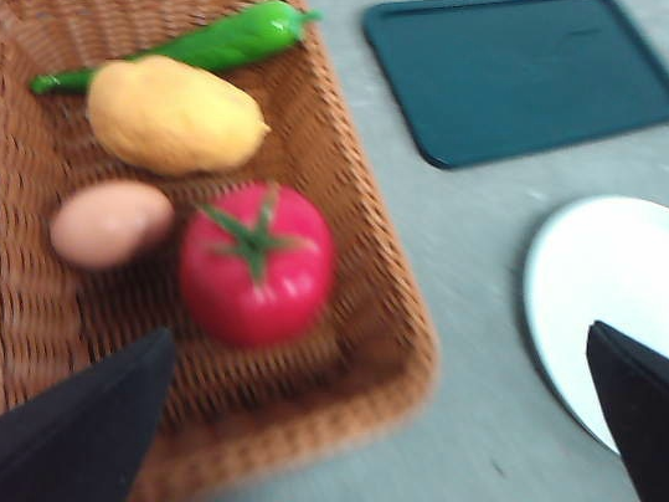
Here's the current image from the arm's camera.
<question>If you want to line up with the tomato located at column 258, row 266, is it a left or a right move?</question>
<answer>left</answer>
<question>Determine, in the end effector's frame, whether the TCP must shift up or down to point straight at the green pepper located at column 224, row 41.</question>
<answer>up</answer>
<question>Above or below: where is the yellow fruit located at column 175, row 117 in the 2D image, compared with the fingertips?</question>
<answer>above</answer>
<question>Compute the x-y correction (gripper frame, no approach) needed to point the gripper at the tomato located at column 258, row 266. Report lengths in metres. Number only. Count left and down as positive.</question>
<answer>[0.058, 0.047]</answer>
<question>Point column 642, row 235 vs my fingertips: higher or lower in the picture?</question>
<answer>higher</answer>
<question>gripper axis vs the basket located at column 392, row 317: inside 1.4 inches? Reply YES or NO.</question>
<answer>NO</answer>
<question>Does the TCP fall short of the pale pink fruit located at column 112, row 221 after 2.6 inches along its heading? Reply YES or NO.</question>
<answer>YES</answer>
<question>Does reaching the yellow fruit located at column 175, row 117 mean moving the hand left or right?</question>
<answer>left</answer>
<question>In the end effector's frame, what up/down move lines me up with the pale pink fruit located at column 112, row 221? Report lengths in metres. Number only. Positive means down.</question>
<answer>0.039</answer>
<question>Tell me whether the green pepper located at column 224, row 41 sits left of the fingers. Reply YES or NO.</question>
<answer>YES</answer>
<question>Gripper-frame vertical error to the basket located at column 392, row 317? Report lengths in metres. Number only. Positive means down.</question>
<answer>0.085</answer>
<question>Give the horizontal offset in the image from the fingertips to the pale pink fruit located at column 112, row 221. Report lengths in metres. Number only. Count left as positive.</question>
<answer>0.139</answer>
